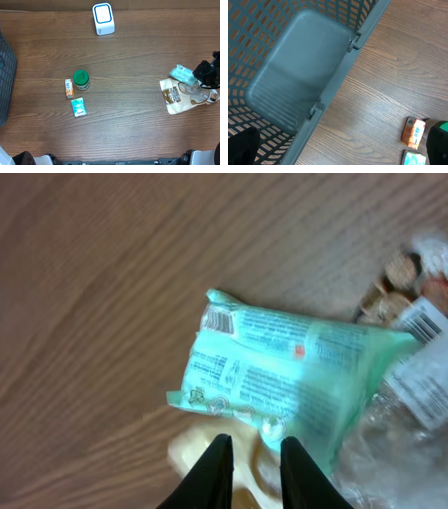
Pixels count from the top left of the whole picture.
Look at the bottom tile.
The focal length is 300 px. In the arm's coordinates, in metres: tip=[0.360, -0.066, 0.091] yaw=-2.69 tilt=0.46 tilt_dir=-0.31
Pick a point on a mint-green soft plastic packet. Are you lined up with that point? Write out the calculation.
Mint-green soft plastic packet: pixel (281, 375)
Going straight down, the gripper lands at: (305, 391)
Offset right in the picture ≈ -0.013 m
Offset up in the picture ≈ 0.007 m
Picture right, in the arm's axes = (cos(yaw), sin(yaw)) = (cos(-2.69), sin(-2.69)) = (-0.900, -0.436)
Picture up, in the arm's axes = (-sin(yaw), cos(yaw)) = (0.436, -0.900)
Move = offset right · picture right + offset up · picture up = -0.013 · (-0.900, -0.436) + 0.007 · (0.436, -0.900) = (0.015, -0.001) m
Target = tip + move = (0.360, -0.066) + (0.015, -0.001) = (0.375, -0.067) m
Length of the move = √(0.015² + (-0.001)²) = 0.015 m
Lined up (within 0.02 m)? 0.015 < 0.02, so yes
